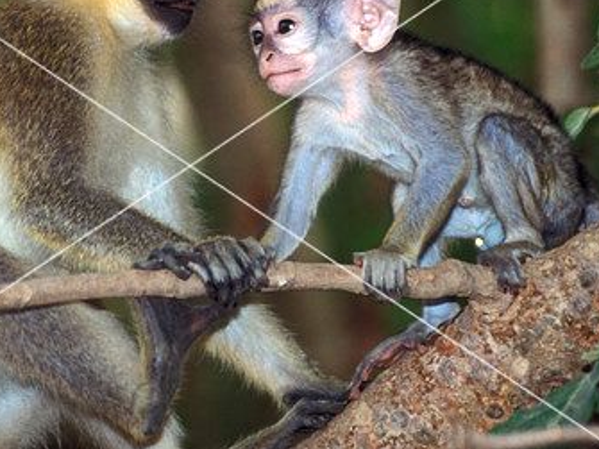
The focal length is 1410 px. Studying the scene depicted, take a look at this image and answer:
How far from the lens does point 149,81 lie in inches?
176

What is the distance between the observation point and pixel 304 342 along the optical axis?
813cm

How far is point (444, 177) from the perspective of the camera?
11.9 ft

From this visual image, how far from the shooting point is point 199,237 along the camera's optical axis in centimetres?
438

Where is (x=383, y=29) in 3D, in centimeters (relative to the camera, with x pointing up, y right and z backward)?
(51, 22, -372)

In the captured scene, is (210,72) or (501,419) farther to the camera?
(210,72)

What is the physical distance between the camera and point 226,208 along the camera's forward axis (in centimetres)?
837

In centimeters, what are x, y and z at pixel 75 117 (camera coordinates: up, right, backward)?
(31, -64, -404)

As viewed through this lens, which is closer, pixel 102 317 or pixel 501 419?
pixel 501 419

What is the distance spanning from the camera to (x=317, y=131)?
151 inches

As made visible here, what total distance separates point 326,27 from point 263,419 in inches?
239

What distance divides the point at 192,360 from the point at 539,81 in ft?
9.33

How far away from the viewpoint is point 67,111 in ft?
13.2

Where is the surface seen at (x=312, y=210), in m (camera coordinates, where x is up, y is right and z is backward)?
(0.04, 0.03, -3.93)

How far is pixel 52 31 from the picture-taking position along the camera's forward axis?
4193 millimetres

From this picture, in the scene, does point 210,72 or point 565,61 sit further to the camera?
point 210,72

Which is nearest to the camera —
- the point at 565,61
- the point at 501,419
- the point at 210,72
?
the point at 501,419

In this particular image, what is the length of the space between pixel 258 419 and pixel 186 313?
5900 mm

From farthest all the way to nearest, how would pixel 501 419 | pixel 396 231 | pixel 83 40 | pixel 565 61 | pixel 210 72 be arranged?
pixel 210 72
pixel 565 61
pixel 83 40
pixel 396 231
pixel 501 419

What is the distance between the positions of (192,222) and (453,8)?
5.76 meters

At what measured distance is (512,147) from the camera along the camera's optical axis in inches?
144

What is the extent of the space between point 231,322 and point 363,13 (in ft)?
3.25

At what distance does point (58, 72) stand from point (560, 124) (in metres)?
1.44
